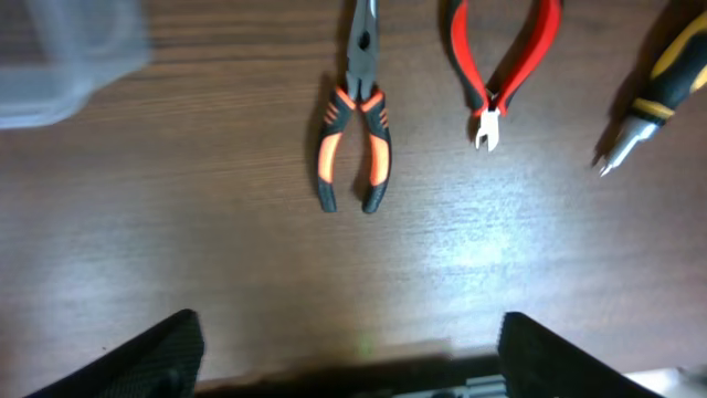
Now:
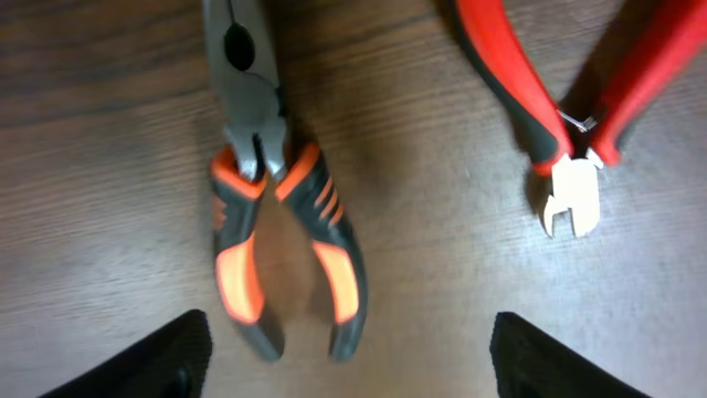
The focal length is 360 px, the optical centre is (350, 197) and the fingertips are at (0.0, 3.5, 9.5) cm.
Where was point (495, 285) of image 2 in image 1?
[450, 181]
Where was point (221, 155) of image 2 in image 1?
[340, 85]
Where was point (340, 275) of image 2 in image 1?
[382, 156]
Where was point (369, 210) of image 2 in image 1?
[396, 129]
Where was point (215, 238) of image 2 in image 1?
[323, 130]
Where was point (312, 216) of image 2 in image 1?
[376, 121]
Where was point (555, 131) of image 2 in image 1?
[482, 95]
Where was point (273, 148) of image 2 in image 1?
[366, 86]
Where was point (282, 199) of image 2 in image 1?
[365, 111]
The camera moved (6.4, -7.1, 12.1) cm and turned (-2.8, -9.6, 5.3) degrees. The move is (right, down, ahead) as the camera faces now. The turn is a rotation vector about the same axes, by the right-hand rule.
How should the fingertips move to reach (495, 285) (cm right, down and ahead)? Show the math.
Same point in image 1: (450, 181)
Lens distortion: small
With the camera's turn undone = (450, 181) rotated by (2.8, 9.6, -5.3) degrees = (516, 149)
Shift in y = 149 - 285 = -136 px
Pixels from centre = 149 - 197 = -48 px
Depth = (focal length * move down - pixels from centre * move ahead) / shift = (360 * (-7.1) - (-48) * 12.1) / (-136) = (-2556 - (-580.8)) / (-136) = -1975.2 / (-136) = 14.5 cm
Right of the camera = (x - centre x) * depth / focal length = (495 - 350) * 14.5 / 360 = 5.8 cm
Down from the camera = (y - centre y) * depth / focal length = (285 - 197) * 14.5 / 360 = 3.5 cm
Offset = (right, down, depth) - fingertips = (5.8, 3.5, 14.5) - (0.0, 3.5, 9.5) = (5.8, 0.0, 5.0) cm
Between the fingers? no
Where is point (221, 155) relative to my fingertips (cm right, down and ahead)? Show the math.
Same point in image 1: (340, 85)
Lens distortion: small
With the camera's turn undone = (340, 85) rotated by (2.8, 9.6, -5.3) degrees = (389, 63)
Shift in x = 389 - 221 = 168 px
Pixels from centre = 389 - 350 = 39 px
Depth = (focal length * move right - pixels from centre * move ahead) / shift = (360 * 6.4 - 39 * 12.1) / 168 = (2304 - 471.9) / 168 = 1832.1 / 168 = 10.9 cm
Right of the camera = (x - centre x) * depth / focal length = (221 - 350) * 10.9 / 360 = -3.9 cm
Down from the camera = (y - centre y) * depth / focal length = (155 - 197) * 10.9 / 360 = -1.3 cm
Offset = (right, down, depth) - fingertips = (-3.9, -1.3, 10.9) - (0.0, 3.5, 9.5) = (-3.9, -4.8, 1.4) cm
Between the fingers? no
